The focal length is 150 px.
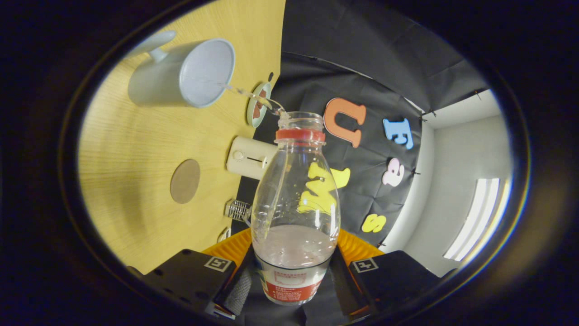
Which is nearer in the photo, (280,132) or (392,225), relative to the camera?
(280,132)

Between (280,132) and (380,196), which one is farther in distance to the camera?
(380,196)

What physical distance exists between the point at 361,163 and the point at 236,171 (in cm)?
79.1

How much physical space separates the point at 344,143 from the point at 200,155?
805 mm

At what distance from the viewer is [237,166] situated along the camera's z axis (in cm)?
43.0

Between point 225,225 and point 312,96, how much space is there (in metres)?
0.925

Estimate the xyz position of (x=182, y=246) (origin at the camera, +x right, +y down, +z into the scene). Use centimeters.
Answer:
(-26.0, 20.6, 22.0)

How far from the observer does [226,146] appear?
0.418m

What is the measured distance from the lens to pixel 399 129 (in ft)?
3.117

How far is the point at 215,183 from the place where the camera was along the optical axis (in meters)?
0.406

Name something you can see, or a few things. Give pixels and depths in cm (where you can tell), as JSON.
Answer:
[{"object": "pale grey cup", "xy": [180, 75]}, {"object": "clear plastic bottle", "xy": [296, 198]}, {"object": "round brown coaster", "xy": [185, 180], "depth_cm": 24.0}, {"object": "thin clear stream", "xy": [249, 94]}, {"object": "wooden table", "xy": [136, 149]}]

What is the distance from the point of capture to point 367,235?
1041mm

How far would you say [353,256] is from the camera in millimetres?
75

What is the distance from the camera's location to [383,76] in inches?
28.72

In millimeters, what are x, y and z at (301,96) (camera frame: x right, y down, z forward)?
(47, -484, 768)

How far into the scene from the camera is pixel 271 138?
2.502 ft

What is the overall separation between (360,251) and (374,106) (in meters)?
1.133
